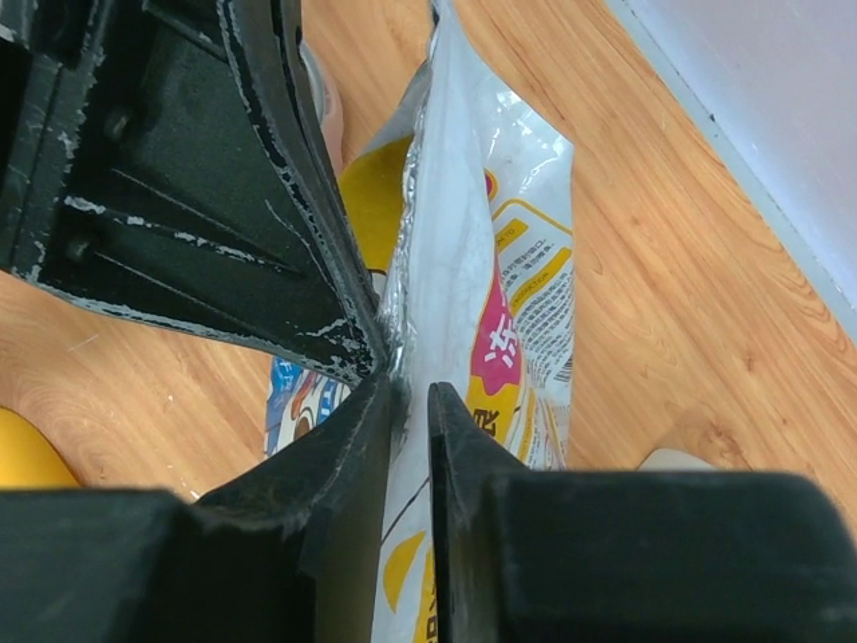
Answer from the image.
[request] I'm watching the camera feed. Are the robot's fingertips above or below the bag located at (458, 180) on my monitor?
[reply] In the picture, the robot's fingertips are below the bag located at (458, 180).
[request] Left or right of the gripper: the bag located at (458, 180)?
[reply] That's right.
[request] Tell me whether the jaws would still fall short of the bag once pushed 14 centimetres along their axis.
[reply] no
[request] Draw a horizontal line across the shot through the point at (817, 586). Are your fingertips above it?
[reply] Yes.
